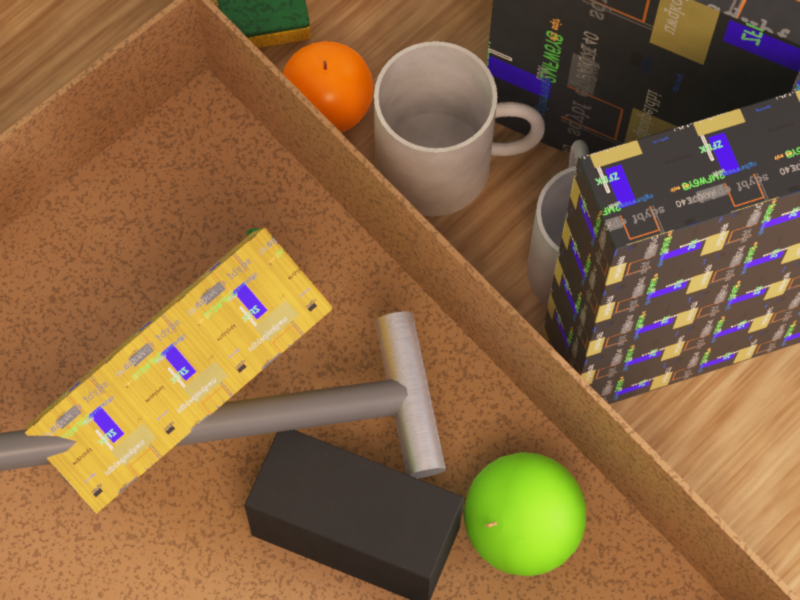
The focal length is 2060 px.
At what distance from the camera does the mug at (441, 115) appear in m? 1.55m.
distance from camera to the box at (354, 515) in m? 1.35m.
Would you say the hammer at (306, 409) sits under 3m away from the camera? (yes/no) Yes.
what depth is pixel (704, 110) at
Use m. 1.39m.
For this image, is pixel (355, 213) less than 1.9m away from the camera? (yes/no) Yes.
